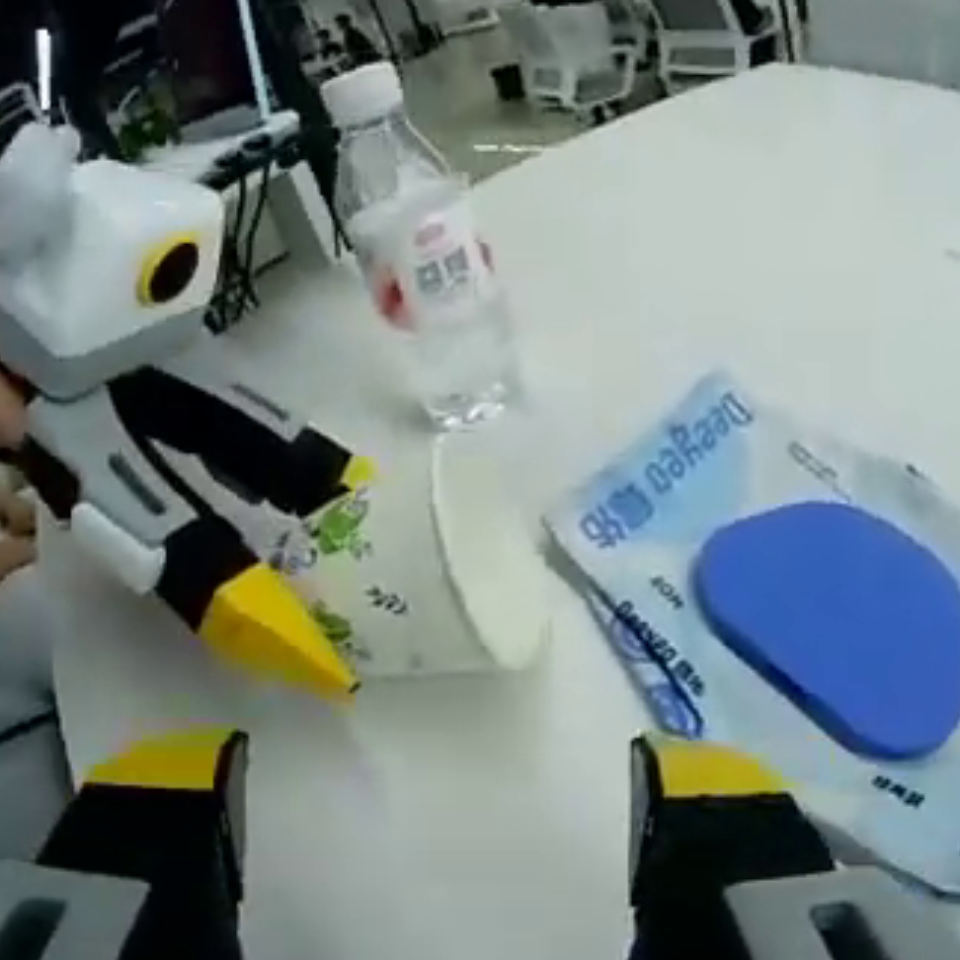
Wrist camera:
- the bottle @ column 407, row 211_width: 5 cm
